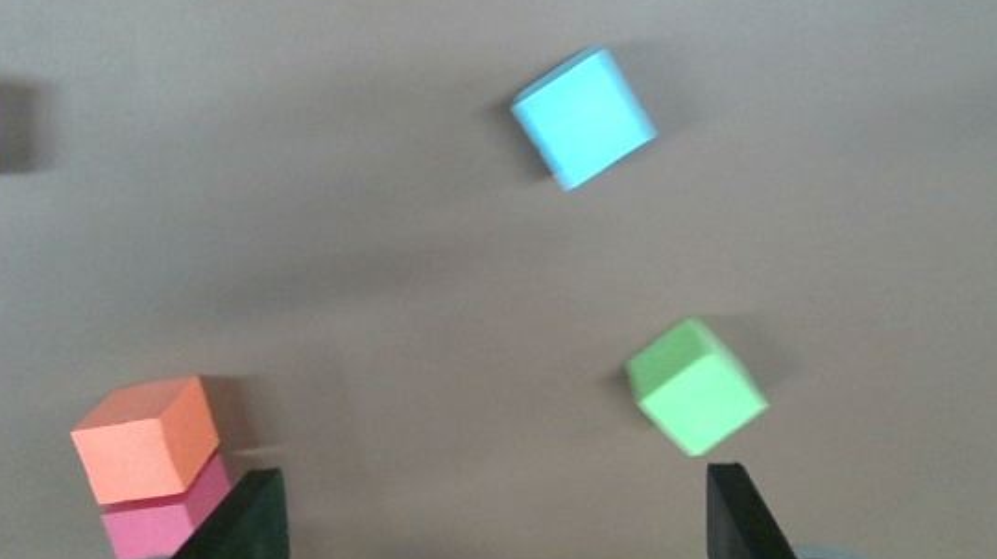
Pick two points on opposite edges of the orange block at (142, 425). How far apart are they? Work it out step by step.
Actual size ≈ 8.3 cm
Edges: (134, 385), (156, 496)
Size in pixels = sqrt((156 - 134)^2 + (496 - 385)^2) = 113 px
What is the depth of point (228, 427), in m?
0.543
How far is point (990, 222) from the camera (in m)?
0.506
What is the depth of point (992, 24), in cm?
46.6
